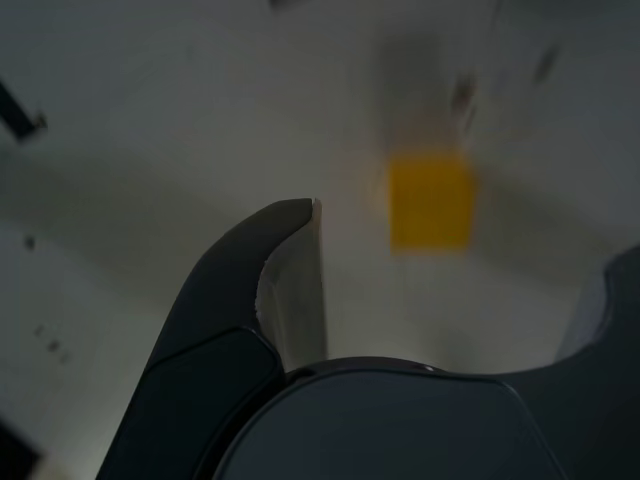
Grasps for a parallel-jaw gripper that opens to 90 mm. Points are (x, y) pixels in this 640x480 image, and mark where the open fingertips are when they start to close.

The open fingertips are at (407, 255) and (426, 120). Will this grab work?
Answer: Yes

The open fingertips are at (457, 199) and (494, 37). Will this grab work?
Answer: No

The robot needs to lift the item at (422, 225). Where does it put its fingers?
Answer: [[368, 194], [482, 191]]

